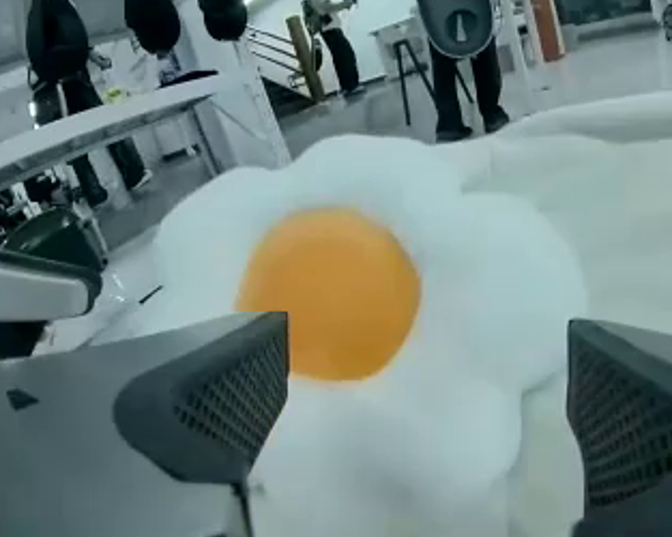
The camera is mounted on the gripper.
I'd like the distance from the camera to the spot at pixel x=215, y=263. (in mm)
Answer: 247
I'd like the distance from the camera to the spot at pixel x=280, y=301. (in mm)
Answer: 213
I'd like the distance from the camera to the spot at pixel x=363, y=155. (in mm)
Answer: 239
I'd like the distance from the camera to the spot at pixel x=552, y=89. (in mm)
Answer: 1654
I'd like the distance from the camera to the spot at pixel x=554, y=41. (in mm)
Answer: 2602
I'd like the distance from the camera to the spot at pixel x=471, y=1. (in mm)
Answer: 928
